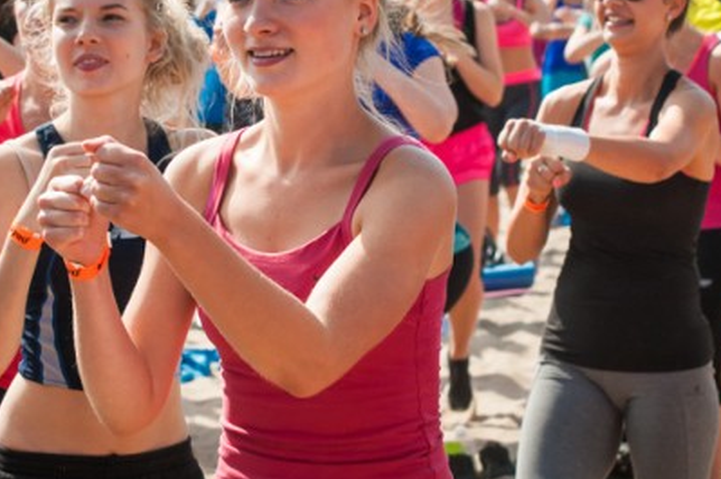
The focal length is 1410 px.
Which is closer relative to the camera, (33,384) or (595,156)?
(33,384)

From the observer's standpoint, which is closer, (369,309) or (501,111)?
(369,309)

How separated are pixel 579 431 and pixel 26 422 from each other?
4.81ft

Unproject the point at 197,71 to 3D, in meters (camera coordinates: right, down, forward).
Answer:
(-0.40, -0.41, 3.42)

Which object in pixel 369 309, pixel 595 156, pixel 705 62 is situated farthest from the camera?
pixel 705 62

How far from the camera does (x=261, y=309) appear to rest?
1.88 meters

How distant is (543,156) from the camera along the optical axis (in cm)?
358

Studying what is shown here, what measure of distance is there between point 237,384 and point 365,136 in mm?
447

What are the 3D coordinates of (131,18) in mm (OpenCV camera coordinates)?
(-510, -490, 3117)

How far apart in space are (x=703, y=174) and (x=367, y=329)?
212cm

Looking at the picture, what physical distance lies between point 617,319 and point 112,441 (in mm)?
1474

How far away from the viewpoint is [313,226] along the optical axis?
7.21 ft

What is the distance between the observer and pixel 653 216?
3787 mm

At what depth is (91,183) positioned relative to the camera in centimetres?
185

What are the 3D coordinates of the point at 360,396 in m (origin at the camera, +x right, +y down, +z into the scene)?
(0.00, 0.24, 2.18)

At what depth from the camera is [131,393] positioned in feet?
7.15

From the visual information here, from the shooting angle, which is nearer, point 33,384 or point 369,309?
point 369,309

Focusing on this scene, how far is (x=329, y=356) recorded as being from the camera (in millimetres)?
1947

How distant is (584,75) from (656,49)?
24.7ft

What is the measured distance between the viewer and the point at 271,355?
1.90 metres

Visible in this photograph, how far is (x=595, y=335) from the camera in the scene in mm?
3743

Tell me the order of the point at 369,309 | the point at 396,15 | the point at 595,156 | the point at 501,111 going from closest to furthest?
the point at 369,309 → the point at 396,15 → the point at 595,156 → the point at 501,111

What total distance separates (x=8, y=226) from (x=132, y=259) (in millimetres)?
283
